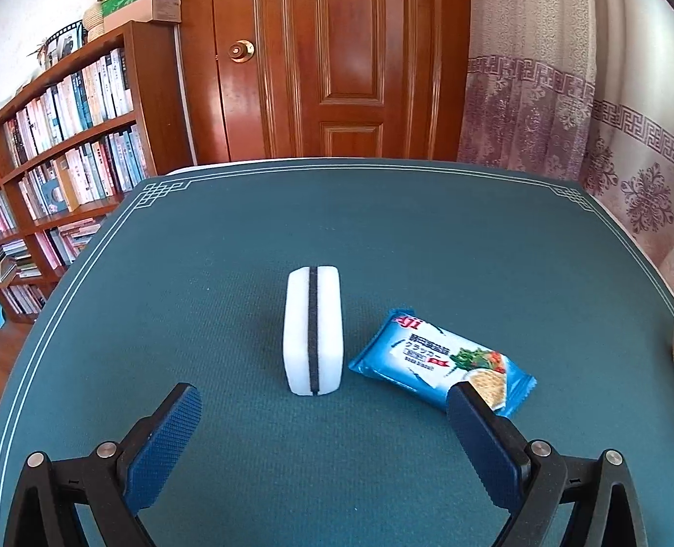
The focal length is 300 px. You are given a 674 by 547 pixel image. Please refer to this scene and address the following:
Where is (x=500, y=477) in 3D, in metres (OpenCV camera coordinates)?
(0.047, 0.056, 0.061)

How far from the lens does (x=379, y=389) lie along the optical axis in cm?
16.3

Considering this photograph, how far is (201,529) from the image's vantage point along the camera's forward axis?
0.097 m

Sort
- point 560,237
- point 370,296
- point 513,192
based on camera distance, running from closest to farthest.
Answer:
point 370,296 < point 560,237 < point 513,192

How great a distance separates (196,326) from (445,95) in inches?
36.22

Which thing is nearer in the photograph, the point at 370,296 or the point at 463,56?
the point at 370,296

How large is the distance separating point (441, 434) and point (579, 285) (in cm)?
21.9

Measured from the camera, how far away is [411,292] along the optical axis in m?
0.220

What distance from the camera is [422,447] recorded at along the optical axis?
5.34 inches

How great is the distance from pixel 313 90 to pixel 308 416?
33.84 inches

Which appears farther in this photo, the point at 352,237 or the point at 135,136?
the point at 135,136

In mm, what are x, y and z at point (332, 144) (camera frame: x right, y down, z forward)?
(-12, -396, 859)

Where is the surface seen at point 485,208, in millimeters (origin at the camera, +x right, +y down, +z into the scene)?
(175, -79, 318)

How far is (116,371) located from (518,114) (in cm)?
68.6

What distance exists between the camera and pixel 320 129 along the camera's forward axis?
0.830m

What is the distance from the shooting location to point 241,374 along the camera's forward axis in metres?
0.168

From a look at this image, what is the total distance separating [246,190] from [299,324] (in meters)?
0.251

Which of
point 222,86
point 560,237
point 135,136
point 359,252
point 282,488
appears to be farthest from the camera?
point 222,86

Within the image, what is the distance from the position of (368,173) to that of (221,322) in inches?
10.46

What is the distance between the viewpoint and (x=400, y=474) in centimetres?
12.5

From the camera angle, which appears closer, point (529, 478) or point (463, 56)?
point (529, 478)

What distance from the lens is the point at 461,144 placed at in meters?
0.763

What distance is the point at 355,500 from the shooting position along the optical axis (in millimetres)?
116
